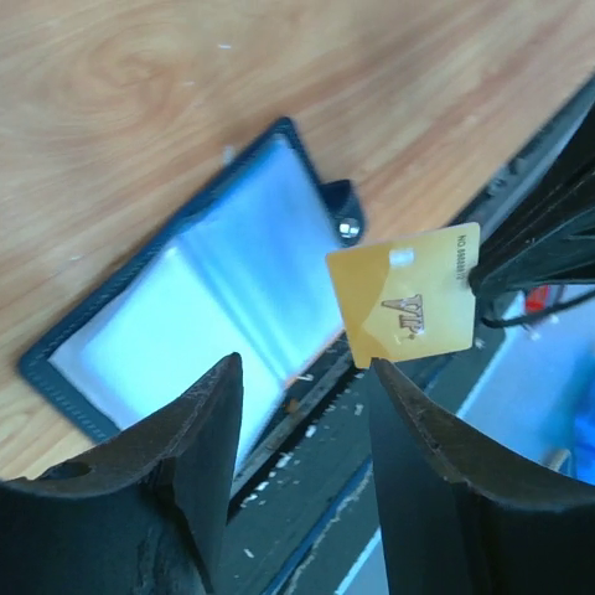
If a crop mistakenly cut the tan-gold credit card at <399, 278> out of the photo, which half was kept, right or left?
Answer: left
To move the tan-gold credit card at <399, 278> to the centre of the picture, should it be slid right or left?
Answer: left
